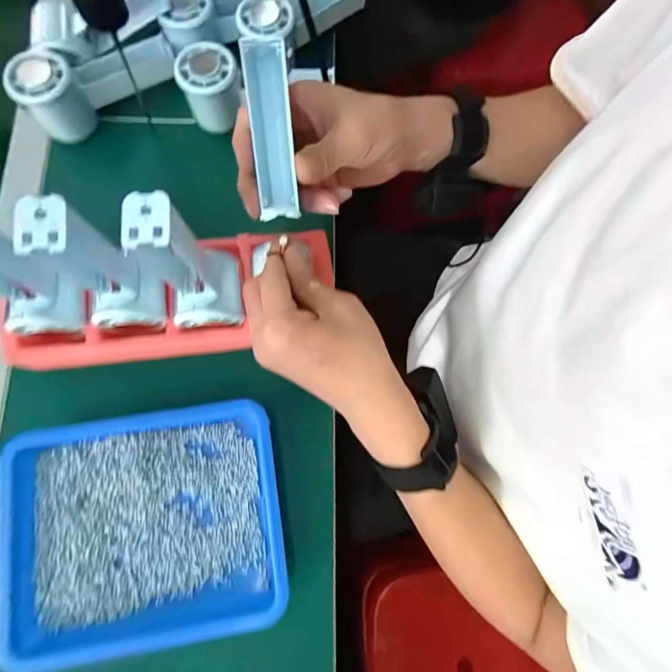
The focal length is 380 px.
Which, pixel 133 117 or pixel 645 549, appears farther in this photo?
pixel 133 117

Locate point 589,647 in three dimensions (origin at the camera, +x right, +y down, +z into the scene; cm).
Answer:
(14.6, 18.0, 22.3)

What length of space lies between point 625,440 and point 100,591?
0.384 metres

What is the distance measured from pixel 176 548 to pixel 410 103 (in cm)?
40.7

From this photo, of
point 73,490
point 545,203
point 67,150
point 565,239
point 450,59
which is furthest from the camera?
point 450,59

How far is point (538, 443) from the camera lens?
0.782 feet

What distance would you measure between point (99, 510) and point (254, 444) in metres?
0.137

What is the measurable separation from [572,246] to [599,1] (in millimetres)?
819

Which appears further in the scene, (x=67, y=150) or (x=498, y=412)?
(x=67, y=150)

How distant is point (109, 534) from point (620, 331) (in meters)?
0.390

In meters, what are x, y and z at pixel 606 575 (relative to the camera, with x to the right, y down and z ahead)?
(0.138, 0.122, 0.197)

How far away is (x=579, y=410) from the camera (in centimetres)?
20.4

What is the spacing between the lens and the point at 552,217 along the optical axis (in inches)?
9.78

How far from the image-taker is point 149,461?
0.330 metres

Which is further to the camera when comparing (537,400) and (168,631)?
(168,631)

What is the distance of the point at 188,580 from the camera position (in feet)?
1.039

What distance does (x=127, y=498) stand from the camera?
32.4cm

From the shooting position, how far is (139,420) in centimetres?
32.3

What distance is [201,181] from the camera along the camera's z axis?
0.437 meters

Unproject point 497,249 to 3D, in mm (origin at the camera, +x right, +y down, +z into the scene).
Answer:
(127, -68, 303)

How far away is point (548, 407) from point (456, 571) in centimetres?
16.2

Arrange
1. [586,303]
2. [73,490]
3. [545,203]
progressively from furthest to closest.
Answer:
[73,490] > [545,203] > [586,303]

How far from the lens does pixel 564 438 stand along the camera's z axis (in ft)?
0.708
